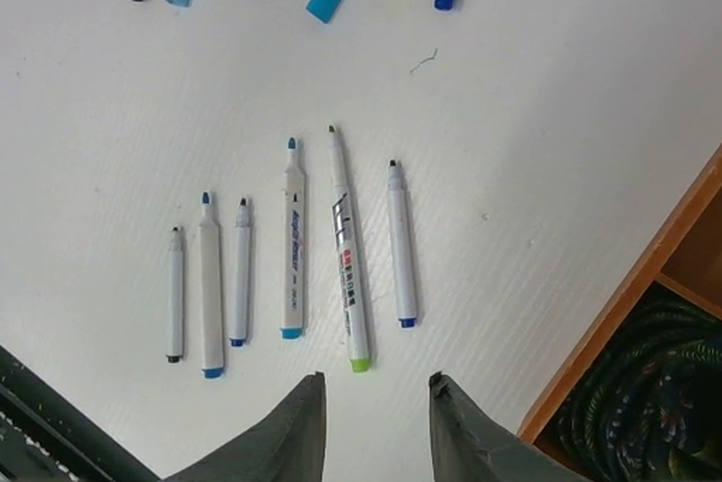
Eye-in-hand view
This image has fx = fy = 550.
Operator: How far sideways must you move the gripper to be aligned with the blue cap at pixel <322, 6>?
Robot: 2.9 cm to the left.
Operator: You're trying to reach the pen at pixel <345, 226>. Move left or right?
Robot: Left.
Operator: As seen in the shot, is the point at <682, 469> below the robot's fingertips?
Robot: Yes.
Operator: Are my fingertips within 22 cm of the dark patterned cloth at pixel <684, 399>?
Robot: Yes.
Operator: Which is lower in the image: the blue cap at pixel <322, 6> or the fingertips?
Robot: The fingertips.
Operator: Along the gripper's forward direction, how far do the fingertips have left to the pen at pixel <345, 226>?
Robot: 14.2 cm.
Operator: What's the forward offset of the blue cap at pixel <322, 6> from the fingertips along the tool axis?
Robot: 22.6 cm.
